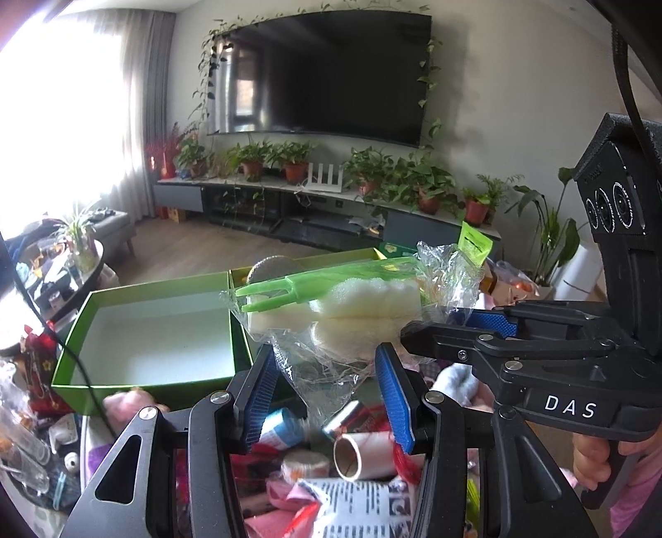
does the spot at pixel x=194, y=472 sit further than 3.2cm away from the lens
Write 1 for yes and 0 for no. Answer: 1
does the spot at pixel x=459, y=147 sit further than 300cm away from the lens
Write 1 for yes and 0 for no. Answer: 0
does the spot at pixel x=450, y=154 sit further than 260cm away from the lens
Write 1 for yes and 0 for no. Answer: 0
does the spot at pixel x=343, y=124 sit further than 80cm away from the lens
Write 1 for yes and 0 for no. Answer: 1
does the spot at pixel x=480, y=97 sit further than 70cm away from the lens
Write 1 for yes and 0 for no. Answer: 1
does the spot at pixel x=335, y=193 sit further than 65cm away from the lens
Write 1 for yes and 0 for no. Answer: 1
